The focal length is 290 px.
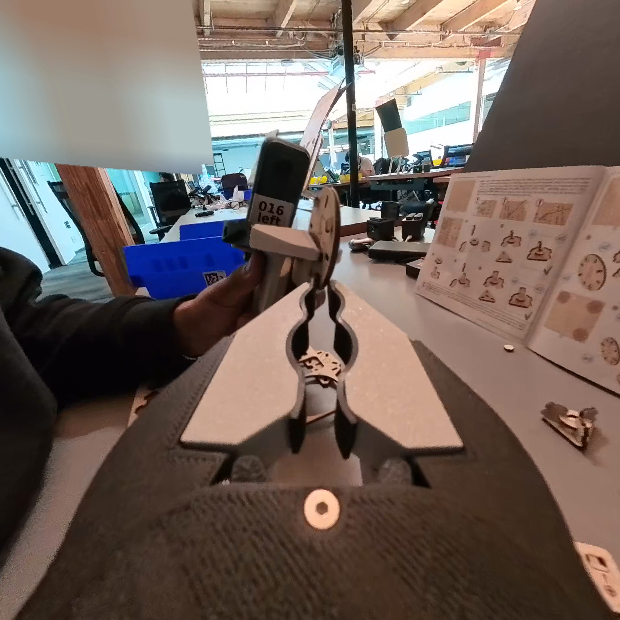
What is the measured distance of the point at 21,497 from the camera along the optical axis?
0.196 metres

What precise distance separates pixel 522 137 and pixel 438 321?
0.236 meters

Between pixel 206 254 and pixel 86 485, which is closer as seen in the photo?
pixel 86 485

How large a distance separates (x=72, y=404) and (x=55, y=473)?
3.70 inches

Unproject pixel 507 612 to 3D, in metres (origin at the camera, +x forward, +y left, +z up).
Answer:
(0.039, -0.027, -0.041)

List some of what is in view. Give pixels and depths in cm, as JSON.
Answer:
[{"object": "thin wooden disc", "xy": [325, 235], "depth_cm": 14.7}]

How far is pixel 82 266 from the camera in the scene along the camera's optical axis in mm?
4206

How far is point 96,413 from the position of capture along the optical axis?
0.283 meters

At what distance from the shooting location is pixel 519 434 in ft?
0.652

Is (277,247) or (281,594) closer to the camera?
(281,594)

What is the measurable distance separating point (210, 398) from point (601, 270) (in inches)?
12.28

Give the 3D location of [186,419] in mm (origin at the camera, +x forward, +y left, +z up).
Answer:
(71, 29, -26)

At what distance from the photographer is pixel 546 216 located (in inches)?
10.62

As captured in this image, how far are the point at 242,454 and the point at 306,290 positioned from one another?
71mm

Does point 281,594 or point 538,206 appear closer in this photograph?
point 281,594

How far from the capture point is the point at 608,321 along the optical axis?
22.2 centimetres

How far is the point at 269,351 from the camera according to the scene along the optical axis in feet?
0.295

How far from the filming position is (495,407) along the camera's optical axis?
224mm
